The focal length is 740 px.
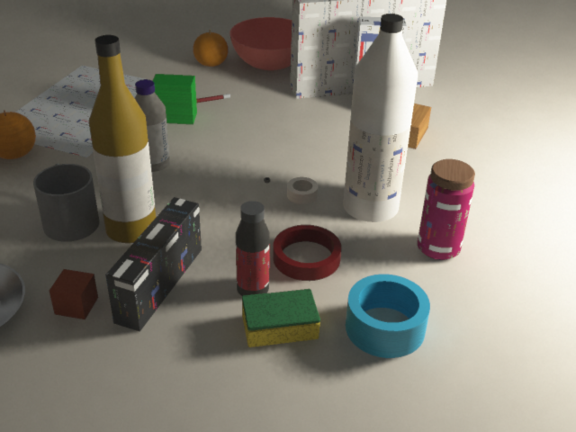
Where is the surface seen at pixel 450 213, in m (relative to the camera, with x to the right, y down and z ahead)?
(0.223, -0.003, 1.017)

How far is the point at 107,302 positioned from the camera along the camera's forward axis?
0.987 meters

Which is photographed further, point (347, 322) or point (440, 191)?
point (440, 191)

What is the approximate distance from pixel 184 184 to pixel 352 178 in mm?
283

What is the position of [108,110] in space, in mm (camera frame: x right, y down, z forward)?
(-234, -138, 968)

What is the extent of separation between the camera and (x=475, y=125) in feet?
4.555

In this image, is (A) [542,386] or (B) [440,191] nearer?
(A) [542,386]

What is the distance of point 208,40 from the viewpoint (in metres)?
1.514

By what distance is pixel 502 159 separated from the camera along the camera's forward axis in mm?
1295

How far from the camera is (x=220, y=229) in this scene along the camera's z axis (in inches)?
44.09

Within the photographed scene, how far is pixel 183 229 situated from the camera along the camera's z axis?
0.997 m

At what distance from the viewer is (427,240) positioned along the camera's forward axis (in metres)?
1.059

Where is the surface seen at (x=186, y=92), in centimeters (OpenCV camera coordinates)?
(-18.1, -22.1, 132.4)

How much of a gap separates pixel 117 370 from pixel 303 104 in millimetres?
714

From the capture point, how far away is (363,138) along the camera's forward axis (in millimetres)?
1063

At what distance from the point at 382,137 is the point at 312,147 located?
0.911 feet

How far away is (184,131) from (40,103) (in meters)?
0.300

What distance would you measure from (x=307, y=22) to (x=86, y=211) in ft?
1.832

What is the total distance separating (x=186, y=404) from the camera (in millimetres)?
857

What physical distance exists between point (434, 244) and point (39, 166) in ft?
2.183
